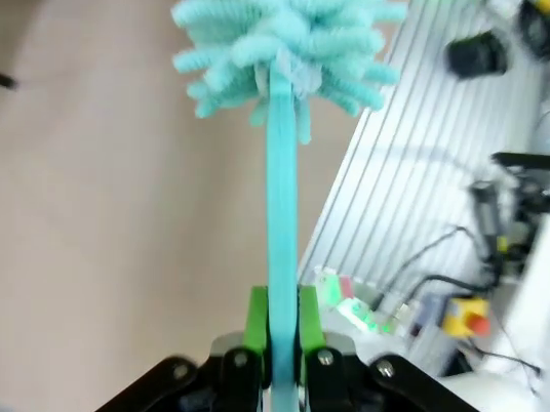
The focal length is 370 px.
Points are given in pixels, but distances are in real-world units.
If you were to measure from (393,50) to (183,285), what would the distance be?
50.7 cm

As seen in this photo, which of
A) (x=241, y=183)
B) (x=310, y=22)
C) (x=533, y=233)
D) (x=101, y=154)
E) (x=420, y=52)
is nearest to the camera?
(x=310, y=22)

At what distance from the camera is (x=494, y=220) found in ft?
2.157

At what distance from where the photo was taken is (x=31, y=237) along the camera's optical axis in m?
0.346

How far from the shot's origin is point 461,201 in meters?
0.667

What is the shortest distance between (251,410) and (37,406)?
475 mm

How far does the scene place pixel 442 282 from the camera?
67.4 centimetres

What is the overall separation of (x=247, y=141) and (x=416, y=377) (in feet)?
1.097

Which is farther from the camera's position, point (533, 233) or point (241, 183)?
point (533, 233)

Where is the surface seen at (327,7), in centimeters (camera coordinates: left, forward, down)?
(-1.8, 11.4, -6.8)

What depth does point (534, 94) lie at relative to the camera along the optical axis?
2.273ft

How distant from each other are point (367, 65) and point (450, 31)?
0.635m

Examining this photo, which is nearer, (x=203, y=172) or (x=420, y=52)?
(x=203, y=172)

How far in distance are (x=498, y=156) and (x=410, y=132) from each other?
16.0 cm

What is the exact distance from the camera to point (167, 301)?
400 millimetres

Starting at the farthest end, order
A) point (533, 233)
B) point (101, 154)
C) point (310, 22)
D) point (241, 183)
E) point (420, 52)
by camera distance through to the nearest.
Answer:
point (533, 233), point (420, 52), point (241, 183), point (101, 154), point (310, 22)

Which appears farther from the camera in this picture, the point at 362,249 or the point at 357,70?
the point at 362,249

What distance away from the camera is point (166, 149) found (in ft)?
1.229

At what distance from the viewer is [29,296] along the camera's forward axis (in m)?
0.353

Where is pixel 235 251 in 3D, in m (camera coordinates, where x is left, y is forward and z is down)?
(0.044, 0.413, 0.051)

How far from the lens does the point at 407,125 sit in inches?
24.01

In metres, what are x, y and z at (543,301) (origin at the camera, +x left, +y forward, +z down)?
(-0.594, 0.651, 0.210)
